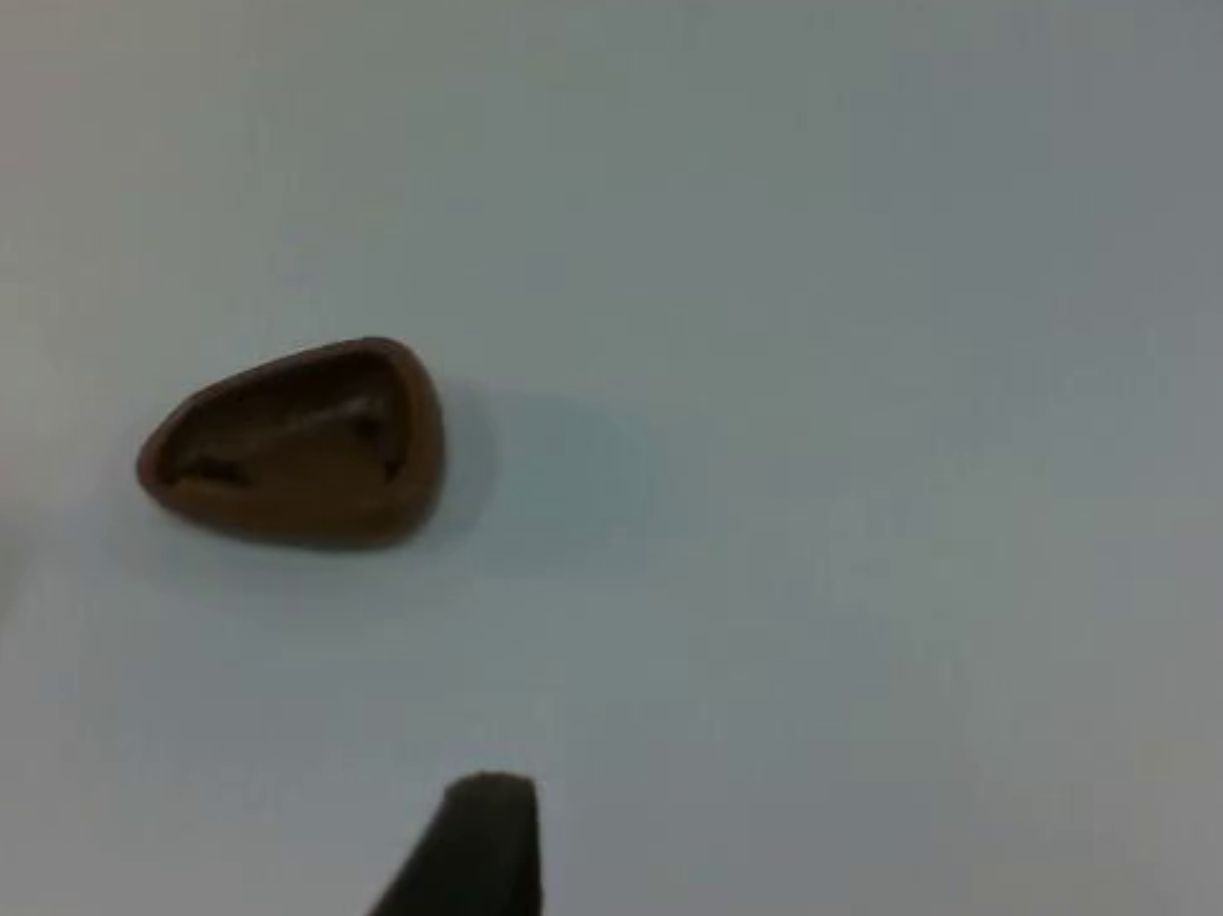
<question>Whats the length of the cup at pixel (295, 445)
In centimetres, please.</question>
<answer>9.6 centimeters</answer>
